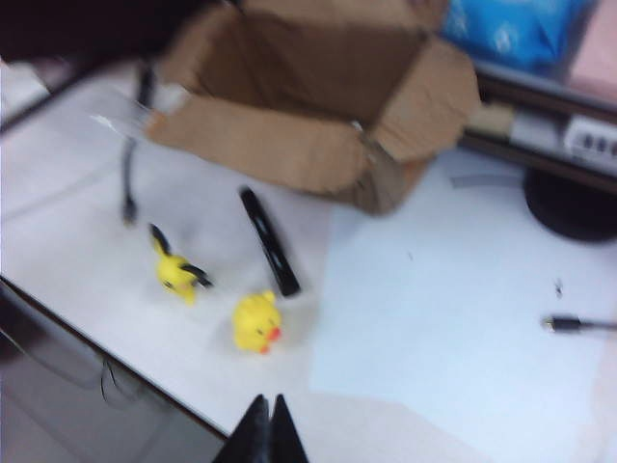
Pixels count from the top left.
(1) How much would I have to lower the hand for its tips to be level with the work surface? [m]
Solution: About 0.256 m.
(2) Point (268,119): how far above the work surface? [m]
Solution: About 0.128 m.
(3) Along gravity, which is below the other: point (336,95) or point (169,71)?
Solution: Point (336,95).
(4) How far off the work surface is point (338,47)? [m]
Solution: About 0.137 m.
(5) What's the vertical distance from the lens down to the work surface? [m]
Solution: About 0.353 m.
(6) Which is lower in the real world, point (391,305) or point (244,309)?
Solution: Point (391,305).
